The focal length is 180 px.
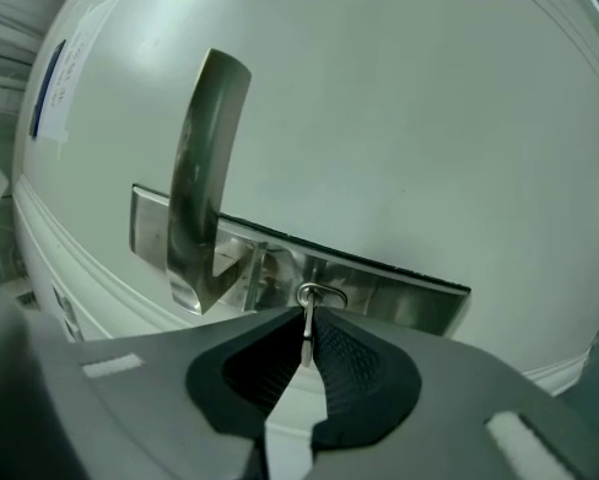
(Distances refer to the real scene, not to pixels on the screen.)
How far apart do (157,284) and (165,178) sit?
4.10 inches

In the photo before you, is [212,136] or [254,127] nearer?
[212,136]

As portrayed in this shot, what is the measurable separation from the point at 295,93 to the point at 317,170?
0.174ft

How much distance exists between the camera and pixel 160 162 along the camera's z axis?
0.12 metres

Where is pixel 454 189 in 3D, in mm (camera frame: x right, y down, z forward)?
(109, -33, 103)

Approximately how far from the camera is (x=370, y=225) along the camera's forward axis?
11.9cm

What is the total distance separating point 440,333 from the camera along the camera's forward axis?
0.445 ft

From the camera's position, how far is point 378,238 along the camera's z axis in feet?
0.40

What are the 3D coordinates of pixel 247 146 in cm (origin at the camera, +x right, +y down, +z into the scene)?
(-3.6, -6.2, 11.3)

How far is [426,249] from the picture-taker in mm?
118

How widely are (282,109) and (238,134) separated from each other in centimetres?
3.4

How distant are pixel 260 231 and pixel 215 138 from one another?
76 mm

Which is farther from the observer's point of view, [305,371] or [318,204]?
[305,371]

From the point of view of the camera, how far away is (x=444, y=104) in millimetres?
85

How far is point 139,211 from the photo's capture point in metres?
0.13

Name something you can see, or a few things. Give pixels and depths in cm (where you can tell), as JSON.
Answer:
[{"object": "lock plate", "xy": [405, 289], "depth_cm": 12.6}, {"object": "key", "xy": [308, 319]}]

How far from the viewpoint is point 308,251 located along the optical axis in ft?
0.42
